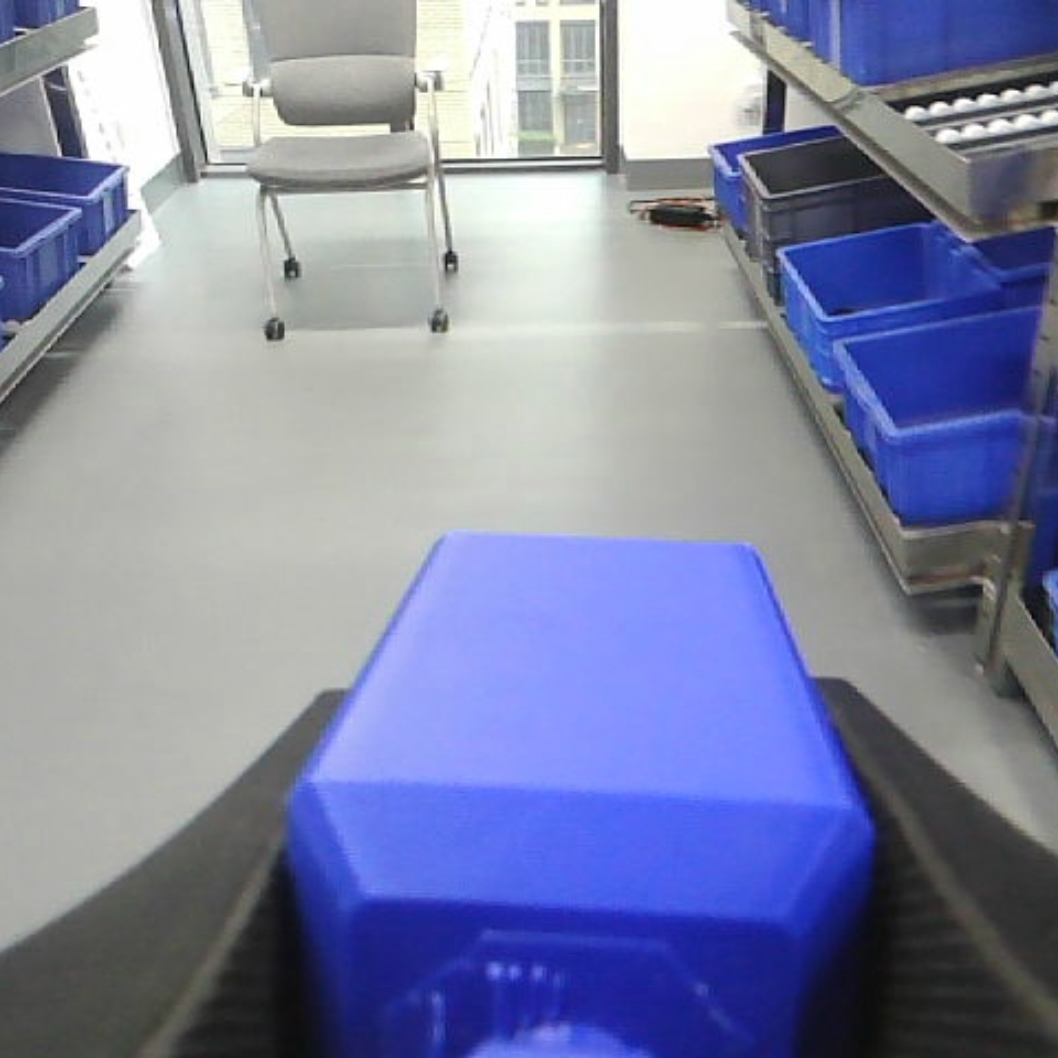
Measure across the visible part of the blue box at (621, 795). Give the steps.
Actual size ~ 4.5 cm
Edge pixels: (294, 795), (858, 795)
Size in pixels = 858 - 294 = 564 px
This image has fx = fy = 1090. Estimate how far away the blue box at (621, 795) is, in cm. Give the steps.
Depth = focal length * actual size / size in pixels = 1090 * 4.5 / 564 = 8.7 cm
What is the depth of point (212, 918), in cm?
7.7
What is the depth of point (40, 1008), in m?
0.065
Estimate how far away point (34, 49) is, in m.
2.535
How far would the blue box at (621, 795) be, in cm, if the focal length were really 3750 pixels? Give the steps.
Depth = focal length * actual size / size in pixels = 3750 * 4.5 / 564 = 29.9 cm
